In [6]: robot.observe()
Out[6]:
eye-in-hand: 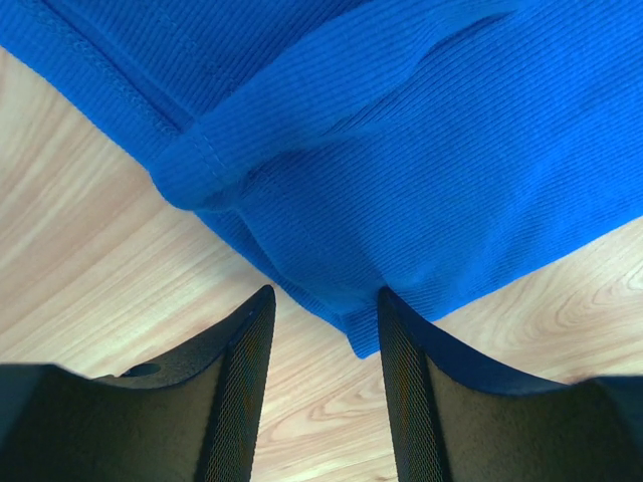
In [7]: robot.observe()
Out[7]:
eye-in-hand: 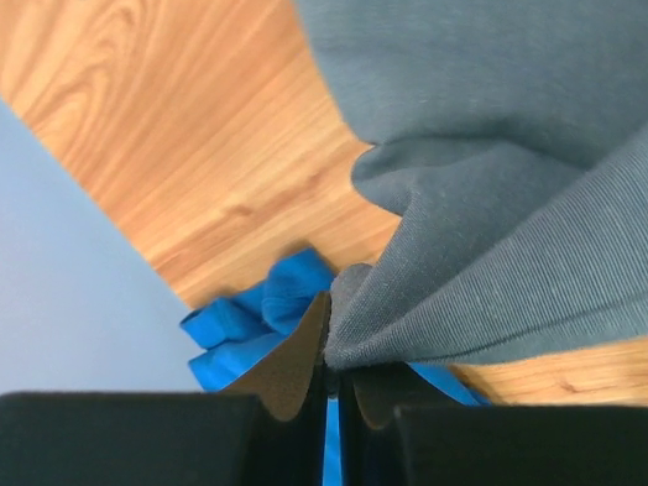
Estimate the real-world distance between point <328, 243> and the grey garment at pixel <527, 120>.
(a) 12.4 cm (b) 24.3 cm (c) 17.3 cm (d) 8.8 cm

(a)

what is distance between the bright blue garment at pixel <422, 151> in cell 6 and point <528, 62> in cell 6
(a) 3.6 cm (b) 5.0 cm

(a)

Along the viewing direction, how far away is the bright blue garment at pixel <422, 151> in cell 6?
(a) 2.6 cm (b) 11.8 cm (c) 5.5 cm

(b)

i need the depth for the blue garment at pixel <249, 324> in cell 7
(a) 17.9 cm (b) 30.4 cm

(b)

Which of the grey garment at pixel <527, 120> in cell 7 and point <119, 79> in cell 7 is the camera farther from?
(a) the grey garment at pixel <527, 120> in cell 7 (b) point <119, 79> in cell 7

(b)

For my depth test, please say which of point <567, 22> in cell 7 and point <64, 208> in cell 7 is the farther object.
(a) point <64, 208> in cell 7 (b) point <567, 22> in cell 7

(a)

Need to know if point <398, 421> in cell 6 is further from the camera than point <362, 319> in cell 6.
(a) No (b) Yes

(a)

